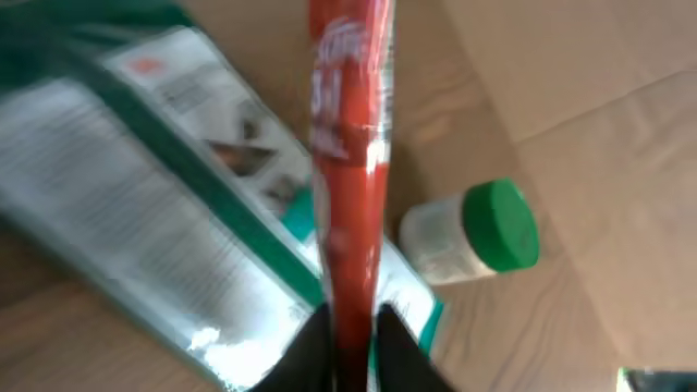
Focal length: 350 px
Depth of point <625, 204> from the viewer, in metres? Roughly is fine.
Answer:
0.48 m
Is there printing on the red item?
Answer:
Yes, pale lettering
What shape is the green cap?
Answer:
Round, like a short cylinder
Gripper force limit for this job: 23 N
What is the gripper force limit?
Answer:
23 N
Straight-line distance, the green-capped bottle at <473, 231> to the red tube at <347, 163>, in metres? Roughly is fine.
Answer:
0.19 m
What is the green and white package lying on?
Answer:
A brown wood-look surface
